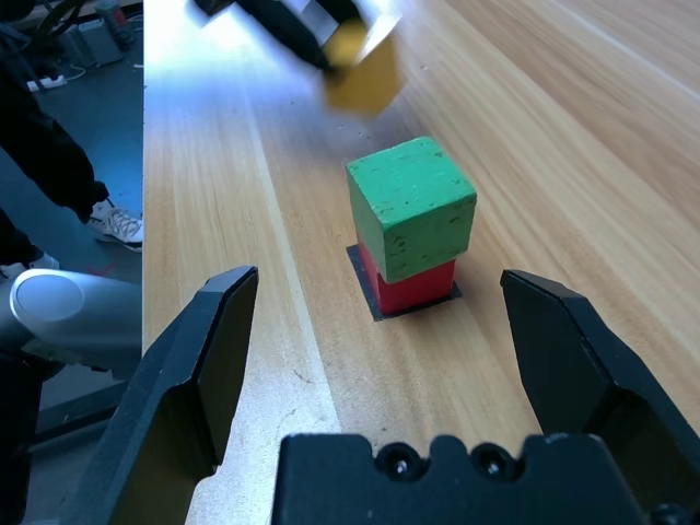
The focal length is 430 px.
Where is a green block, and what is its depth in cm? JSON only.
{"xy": [411, 197], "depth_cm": 16.9}
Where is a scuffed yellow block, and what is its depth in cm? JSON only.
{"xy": [365, 88], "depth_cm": 36.8}
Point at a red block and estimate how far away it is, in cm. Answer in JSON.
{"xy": [431, 284], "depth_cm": 21.9}
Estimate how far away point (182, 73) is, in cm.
42.5
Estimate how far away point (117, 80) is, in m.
2.053
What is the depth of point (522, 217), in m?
0.258
